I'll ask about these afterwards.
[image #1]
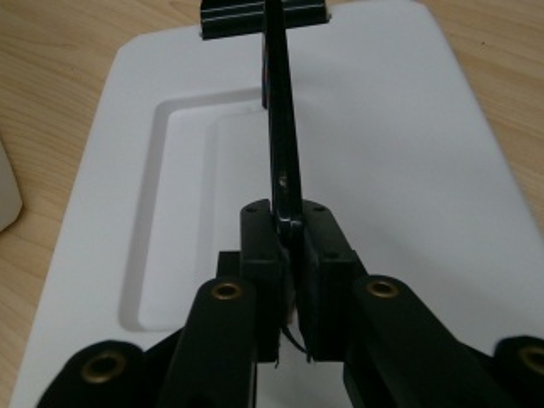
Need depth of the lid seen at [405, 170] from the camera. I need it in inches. The depth is 6.7 inches.
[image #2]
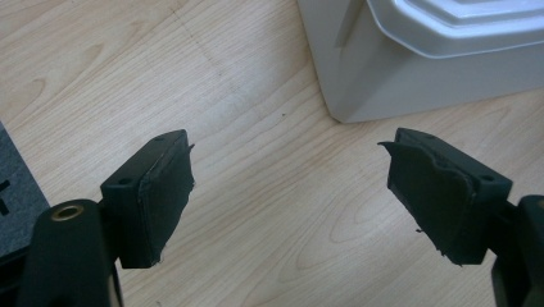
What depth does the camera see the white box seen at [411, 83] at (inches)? 5.6 inches or so.
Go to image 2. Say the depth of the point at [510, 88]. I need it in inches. It's 7.7 inches away.
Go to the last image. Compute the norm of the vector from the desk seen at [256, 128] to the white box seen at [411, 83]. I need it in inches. Just about 4.3 inches.
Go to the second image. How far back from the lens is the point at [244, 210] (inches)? The camera is 7.8 inches from the point at [244, 210].
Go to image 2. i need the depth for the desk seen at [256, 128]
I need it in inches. Roughly 8.3 inches.
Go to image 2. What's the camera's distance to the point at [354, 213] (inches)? Roughly 7.9 inches.
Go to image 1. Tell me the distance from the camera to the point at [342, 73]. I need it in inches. 7.9 inches, roughly.
